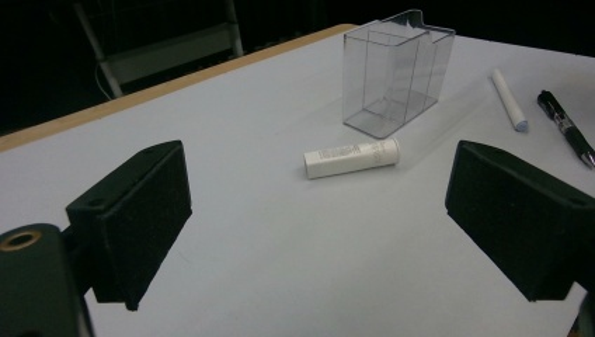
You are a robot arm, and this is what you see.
Input: Which is further off, the spot at pixel column 521, row 240 or the organizer at column 397, row 69?
Output: The more distant is the organizer at column 397, row 69.
Input: Camera-to-spot at pixel column 330, row 139 range? Report lengths in cm.
Output: About 34.5 cm from the camera.
Input: Nearer to camera: the tube at column 352, row 156, or the spot at pixel column 373, row 122?
Output: The tube at column 352, row 156, by the look of it.
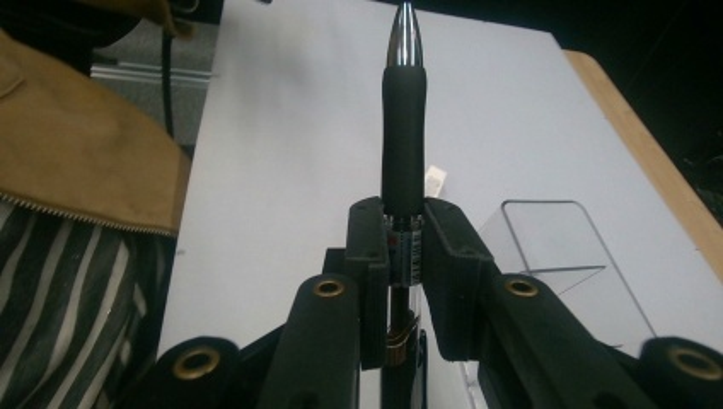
Input: Which is further off, the spot at pixel column 676, row 263 or the spot at pixel column 679, row 188?
Output: The more distant is the spot at pixel column 679, row 188.
Input: Camera-to-spot at pixel column 65, row 186 range? Report lengths in cm.
Output: About 24.8 cm from the camera.
Input: Nearer to camera: the spot at pixel column 103, row 244, or the spot at pixel column 670, row 115?
Output: The spot at pixel column 103, row 244, by the look of it.
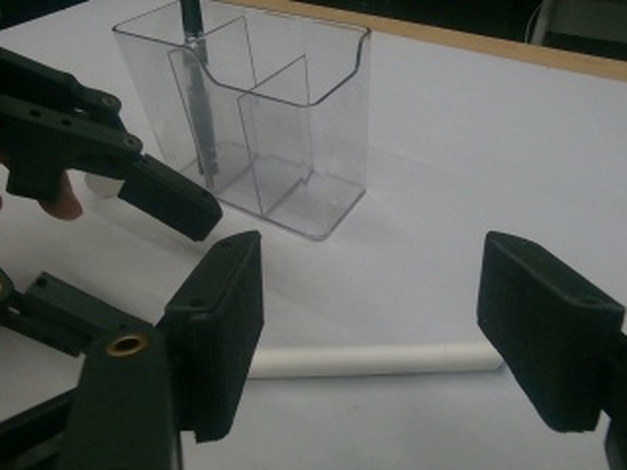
Input: Which is further off, the spot at pixel column 392, row 263 or the spot at pixel column 594, row 435?
Output: The more distant is the spot at pixel column 392, row 263.
Input: Camera-to-spot at pixel column 424, row 302 range? Report lengths in cm.
Output: About 21.5 cm from the camera.
Input: Nearer to camera: the spot at pixel column 89, row 316, or the spot at pixel column 339, row 108?
Output: The spot at pixel column 89, row 316, by the look of it.
